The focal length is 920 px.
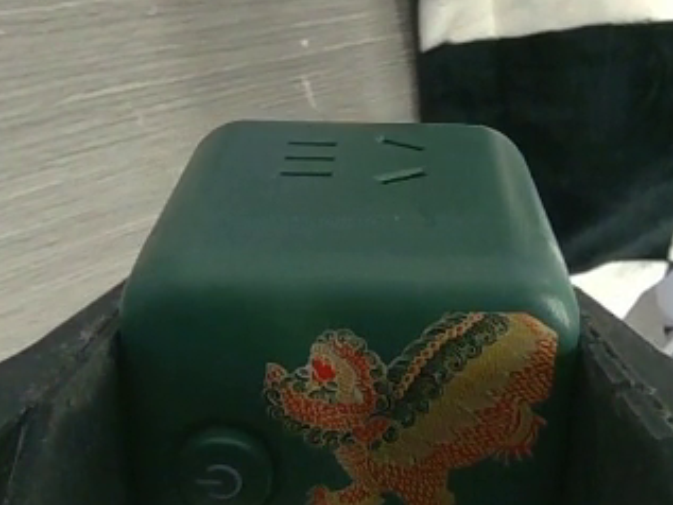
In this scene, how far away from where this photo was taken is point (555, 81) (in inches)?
19.39

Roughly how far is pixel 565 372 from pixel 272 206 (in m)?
0.04

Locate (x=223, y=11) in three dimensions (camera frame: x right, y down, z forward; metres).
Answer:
(-0.051, -0.110, 0.412)

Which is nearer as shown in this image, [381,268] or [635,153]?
[381,268]

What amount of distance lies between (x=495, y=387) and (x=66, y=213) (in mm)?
267

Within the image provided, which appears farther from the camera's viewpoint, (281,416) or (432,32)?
(432,32)

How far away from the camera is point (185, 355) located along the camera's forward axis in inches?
4.30

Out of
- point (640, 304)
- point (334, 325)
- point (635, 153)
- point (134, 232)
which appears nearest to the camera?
point (334, 325)

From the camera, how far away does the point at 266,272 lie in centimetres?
10.8

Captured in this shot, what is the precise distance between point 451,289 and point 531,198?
0.098ft

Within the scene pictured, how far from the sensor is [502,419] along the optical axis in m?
0.11

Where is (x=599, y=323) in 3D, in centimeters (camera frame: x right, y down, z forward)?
(3.4, 0.9, 11.7)

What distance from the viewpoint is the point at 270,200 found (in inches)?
4.82

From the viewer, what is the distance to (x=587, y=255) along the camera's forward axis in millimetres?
524

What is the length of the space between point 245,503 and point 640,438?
0.05m

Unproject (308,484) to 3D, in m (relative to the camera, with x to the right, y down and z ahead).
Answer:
(-0.003, 0.028, 0.115)

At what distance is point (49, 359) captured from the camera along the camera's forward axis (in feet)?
0.35

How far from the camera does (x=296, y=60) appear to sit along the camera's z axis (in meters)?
0.45

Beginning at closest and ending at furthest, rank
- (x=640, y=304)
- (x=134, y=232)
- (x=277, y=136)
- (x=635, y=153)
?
(x=277, y=136) → (x=134, y=232) → (x=635, y=153) → (x=640, y=304)

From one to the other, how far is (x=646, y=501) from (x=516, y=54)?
1.449 feet

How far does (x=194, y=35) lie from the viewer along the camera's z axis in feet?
1.30

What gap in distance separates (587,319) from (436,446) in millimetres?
26

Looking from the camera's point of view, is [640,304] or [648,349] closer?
[648,349]
